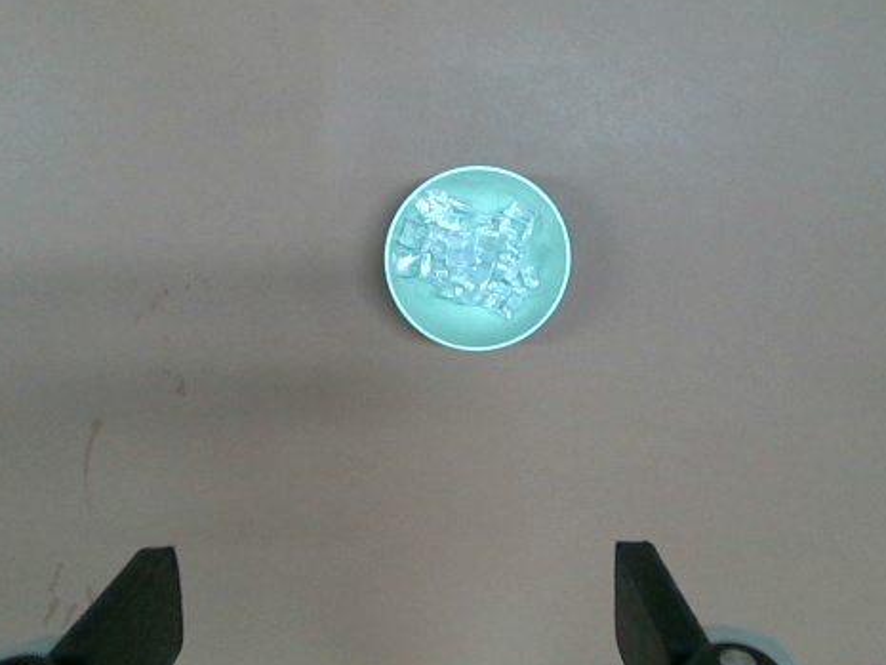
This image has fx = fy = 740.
Sideways distance, fingertips to the green bowl at 456,324?
=> The left/right displacement of the green bowl at 456,324 relative to the tool tip is 22 millimetres right.
How far does the arm still need to advance before the fingertips are even with the green bowl at 456,324?
=> The fingertips would draw even with the green bowl at 456,324 after a forward move of 404 millimetres.
